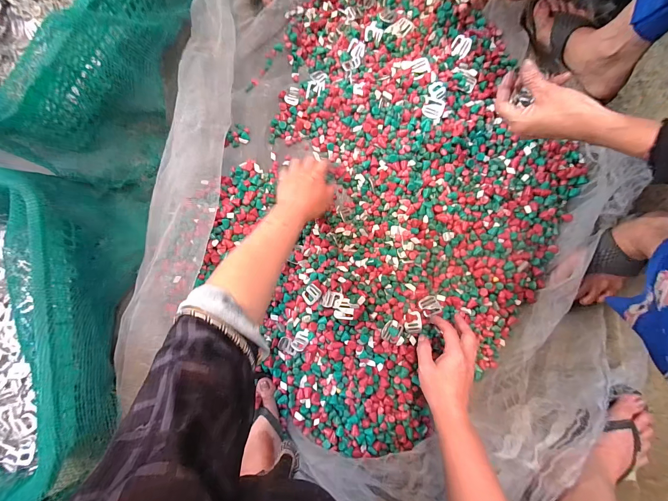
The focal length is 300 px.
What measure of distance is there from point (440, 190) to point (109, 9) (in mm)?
620

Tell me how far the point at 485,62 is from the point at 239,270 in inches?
22.63

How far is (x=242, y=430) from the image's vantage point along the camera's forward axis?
225 mm

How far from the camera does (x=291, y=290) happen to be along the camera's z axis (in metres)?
0.496

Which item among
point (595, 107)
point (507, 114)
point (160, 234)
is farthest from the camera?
point (160, 234)

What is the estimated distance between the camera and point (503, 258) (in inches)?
19.59

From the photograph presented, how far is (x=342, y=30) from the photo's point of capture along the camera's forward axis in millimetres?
569

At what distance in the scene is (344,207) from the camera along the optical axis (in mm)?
547

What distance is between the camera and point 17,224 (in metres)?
0.388

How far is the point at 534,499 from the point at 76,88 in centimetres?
93.8

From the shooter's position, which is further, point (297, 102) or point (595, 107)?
point (297, 102)

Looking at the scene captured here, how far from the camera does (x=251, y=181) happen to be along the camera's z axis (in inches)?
21.20

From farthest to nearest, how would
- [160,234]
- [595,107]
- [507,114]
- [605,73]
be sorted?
[605,73]
[160,234]
[507,114]
[595,107]

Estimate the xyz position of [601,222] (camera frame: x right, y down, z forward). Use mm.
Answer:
(476, -49, 539)

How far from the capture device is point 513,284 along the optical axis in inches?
19.45

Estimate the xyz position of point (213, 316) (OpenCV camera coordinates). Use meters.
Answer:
(-0.109, 0.060, 0.268)

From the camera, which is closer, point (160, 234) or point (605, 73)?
point (160, 234)

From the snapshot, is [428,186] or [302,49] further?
[302,49]

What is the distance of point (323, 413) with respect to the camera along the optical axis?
488mm

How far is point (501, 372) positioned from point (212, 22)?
2.515 ft

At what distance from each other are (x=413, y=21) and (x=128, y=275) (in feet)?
2.271

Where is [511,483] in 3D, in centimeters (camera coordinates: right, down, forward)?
(24.2, 31.9, 40.9)

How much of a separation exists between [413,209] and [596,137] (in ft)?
0.793
